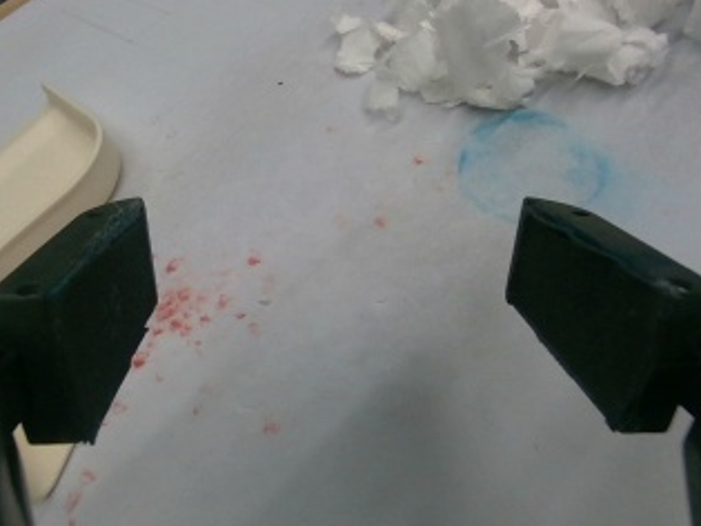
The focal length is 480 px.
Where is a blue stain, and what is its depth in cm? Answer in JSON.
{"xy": [528, 157], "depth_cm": 16.1}
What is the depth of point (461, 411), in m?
0.124
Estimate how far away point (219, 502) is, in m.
0.127
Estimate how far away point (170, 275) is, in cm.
17.5
